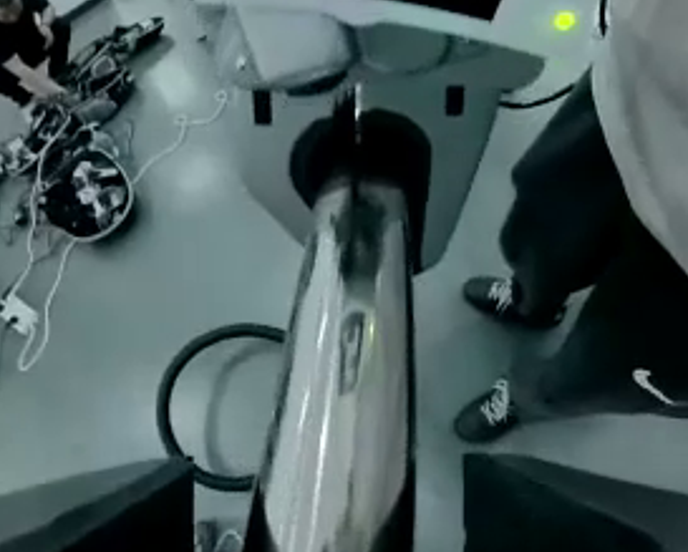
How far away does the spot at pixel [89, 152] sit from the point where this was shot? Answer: About 1.35 metres.
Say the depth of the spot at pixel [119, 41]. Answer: About 1.93 metres.
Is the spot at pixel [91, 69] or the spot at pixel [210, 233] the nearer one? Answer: The spot at pixel [210, 233].
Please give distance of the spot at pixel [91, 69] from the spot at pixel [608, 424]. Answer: About 2.87 metres.
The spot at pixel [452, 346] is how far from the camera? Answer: About 0.99 metres.
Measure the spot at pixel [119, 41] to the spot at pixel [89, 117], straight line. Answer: About 0.74 metres.
